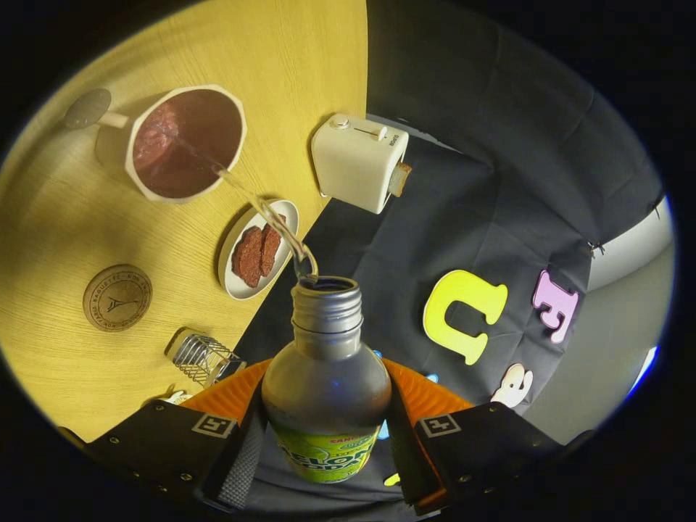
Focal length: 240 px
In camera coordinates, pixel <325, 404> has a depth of 8.0 cm.
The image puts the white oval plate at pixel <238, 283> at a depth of 38.0 cm.
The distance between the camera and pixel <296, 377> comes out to 8.8 cm.
